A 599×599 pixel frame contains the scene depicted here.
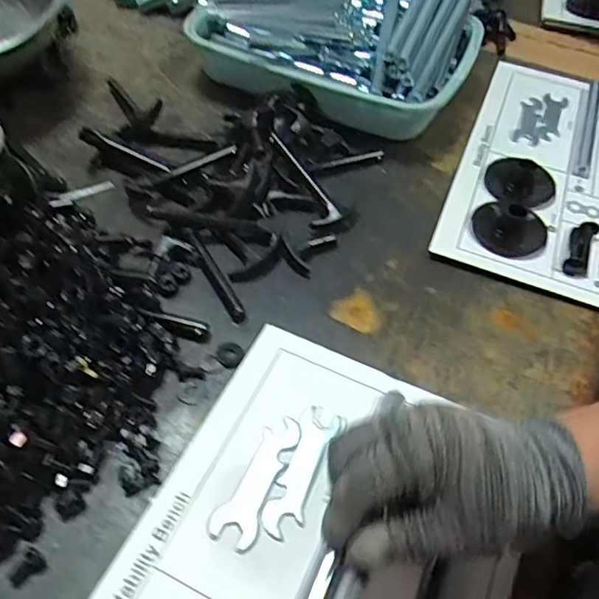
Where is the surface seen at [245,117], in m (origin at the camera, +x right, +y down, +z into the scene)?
(-0.057, -0.191, 0.571)

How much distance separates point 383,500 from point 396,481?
0.53 inches

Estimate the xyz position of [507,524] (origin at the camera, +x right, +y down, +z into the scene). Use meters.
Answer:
(0.097, 0.105, 0.253)

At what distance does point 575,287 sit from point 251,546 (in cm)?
35.2

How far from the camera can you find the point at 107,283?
420 millimetres

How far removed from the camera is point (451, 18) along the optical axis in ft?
2.041

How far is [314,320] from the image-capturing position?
0.454 m

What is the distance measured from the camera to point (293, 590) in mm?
330

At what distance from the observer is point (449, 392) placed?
426 millimetres

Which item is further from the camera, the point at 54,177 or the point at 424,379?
the point at 54,177

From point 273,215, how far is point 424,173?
0.180m

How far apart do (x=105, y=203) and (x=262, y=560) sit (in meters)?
0.351

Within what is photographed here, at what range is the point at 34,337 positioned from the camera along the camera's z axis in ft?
1.174

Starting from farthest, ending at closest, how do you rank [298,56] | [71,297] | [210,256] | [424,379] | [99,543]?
[298,56], [210,256], [424,379], [71,297], [99,543]

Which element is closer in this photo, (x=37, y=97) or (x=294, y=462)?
(x=294, y=462)

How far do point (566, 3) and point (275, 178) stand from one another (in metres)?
0.514

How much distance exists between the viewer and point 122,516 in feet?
1.165

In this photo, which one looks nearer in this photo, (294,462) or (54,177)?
(294,462)

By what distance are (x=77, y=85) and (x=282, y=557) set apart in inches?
21.36

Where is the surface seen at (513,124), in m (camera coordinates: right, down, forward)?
(0.242, -0.198, 0.614)

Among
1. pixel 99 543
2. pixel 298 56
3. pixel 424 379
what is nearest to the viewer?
pixel 99 543

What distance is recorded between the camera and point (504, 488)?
0.834 ft

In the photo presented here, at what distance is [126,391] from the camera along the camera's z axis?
0.392 meters
